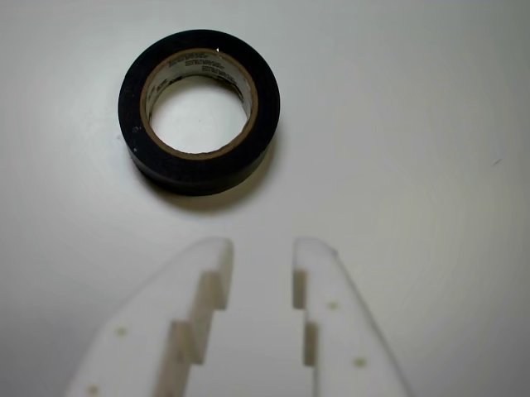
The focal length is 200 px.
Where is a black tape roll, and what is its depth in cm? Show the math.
Location: (214, 54)
Edge pixels: (161, 185), (232, 36)
Apparent size = √((232 − 161)² + (185 − 36)²) = 165 px
Physical size ≈ 14.6 cm
Depth = focal length × physical size / apparent size = 200 × 14.6 / 165 = 17.7 cm
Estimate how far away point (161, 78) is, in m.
0.184
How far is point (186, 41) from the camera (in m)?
0.179
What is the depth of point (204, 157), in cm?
16.7
